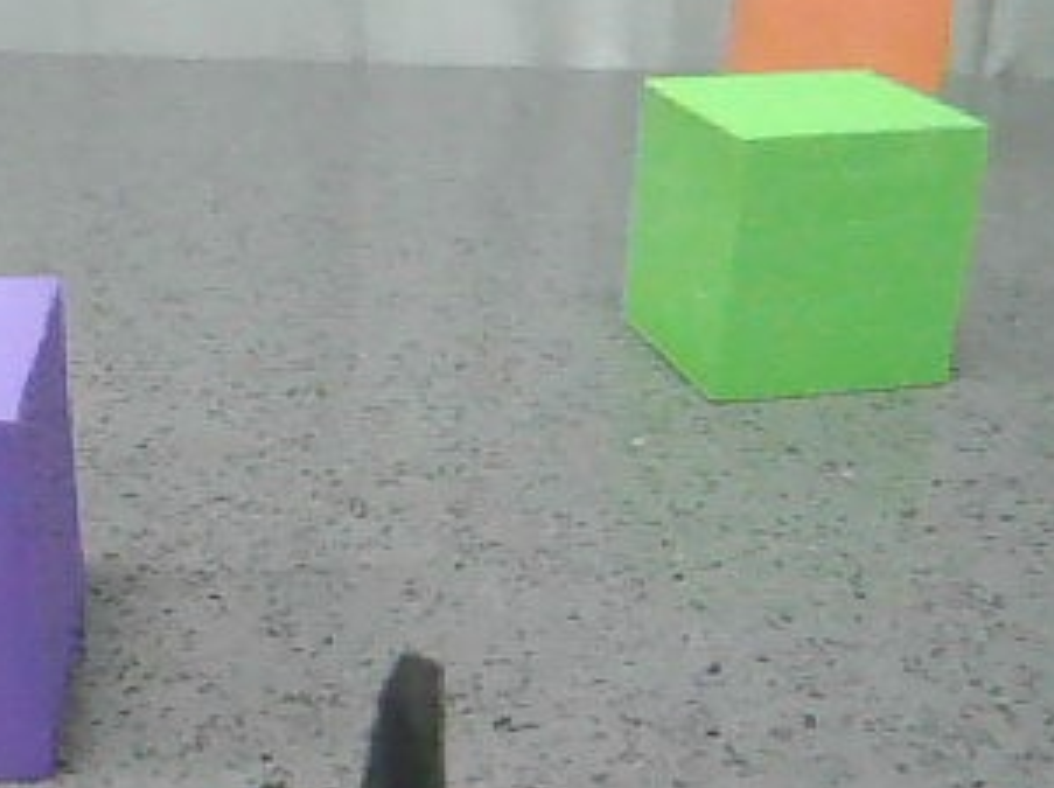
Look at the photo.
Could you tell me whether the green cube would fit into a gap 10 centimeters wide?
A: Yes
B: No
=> A
